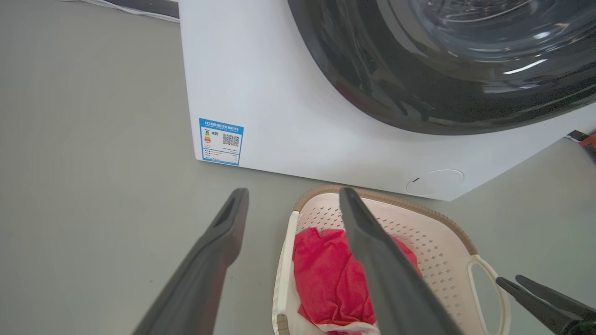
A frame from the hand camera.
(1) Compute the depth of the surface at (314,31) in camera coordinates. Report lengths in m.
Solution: About 0.250 m
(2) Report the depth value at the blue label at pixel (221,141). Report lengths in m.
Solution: About 0.421 m
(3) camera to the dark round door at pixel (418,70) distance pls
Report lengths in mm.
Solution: About 275 mm
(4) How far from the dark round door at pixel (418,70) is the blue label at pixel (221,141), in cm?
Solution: About 32.9 cm
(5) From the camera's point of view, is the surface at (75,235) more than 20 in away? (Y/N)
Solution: N
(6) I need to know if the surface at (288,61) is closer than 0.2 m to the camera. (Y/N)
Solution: N
